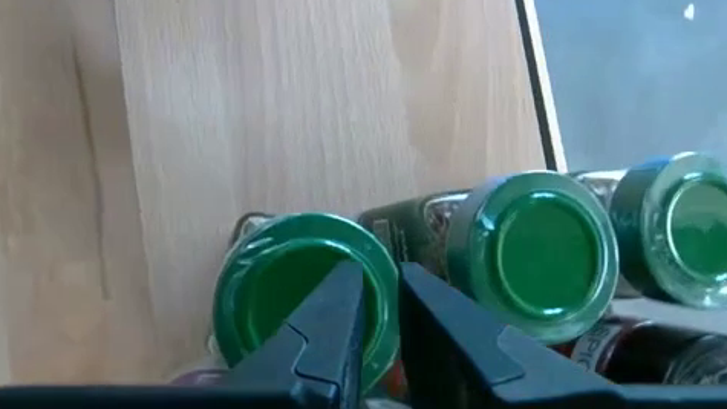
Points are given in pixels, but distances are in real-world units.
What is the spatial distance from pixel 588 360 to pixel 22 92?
27.0cm

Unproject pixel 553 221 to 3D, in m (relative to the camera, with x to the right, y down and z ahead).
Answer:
(0.048, 0.004, 0.129)

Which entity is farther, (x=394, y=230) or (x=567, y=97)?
(x=567, y=97)

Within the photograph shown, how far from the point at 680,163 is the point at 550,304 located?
0.059 meters

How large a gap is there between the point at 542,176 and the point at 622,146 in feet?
4.423

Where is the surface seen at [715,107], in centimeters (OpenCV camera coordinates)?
(97.7, -27.0, 141.8)

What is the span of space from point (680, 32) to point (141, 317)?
1621mm

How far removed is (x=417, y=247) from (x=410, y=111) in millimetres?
100

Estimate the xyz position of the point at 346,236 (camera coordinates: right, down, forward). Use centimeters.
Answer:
(-0.4, 0.7, 11.5)

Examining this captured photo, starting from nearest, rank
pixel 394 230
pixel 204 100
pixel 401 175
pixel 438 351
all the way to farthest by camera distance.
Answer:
pixel 438 351, pixel 394 230, pixel 204 100, pixel 401 175

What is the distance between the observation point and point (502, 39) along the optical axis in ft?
0.838

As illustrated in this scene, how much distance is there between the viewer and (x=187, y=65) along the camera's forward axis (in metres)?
0.210

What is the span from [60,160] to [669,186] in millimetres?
251

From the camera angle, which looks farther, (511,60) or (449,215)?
(511,60)

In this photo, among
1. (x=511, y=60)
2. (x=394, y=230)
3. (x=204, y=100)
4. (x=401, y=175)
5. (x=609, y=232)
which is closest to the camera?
(x=609, y=232)

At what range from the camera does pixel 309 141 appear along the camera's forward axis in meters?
0.222

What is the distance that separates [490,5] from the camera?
0.837 feet

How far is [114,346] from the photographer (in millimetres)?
232

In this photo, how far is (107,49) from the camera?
24.2cm

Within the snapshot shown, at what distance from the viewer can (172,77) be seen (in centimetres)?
20.8

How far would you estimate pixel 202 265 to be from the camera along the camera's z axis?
0.205 m

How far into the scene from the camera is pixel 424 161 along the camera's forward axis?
0.237 metres

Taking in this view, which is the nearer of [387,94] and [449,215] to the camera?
[449,215]
